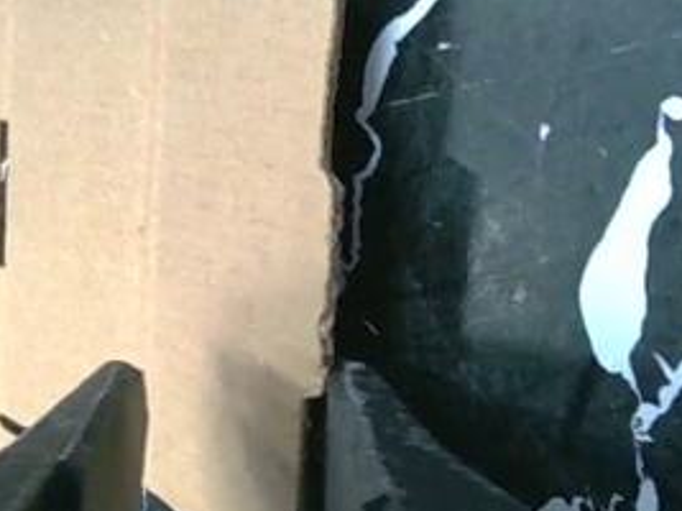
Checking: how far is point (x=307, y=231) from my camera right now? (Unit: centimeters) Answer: ~15 centimeters.
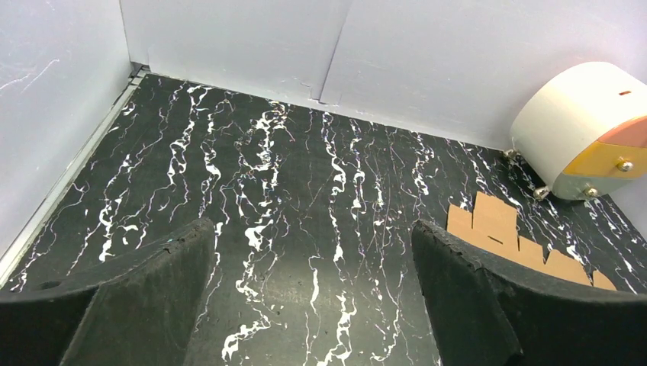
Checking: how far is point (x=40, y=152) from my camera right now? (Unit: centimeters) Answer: ~43 centimeters.
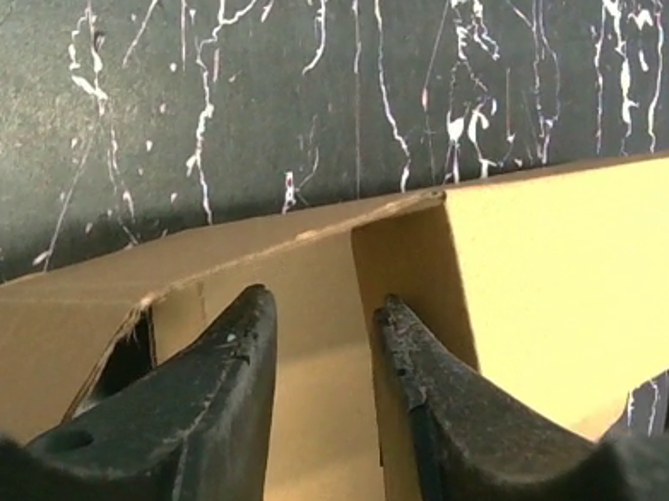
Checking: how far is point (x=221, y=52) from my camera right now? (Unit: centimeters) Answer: ~20 centimeters.
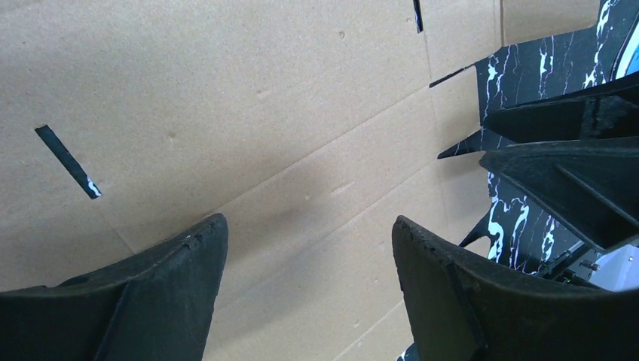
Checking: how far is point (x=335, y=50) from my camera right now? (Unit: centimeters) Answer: ~15 centimeters.
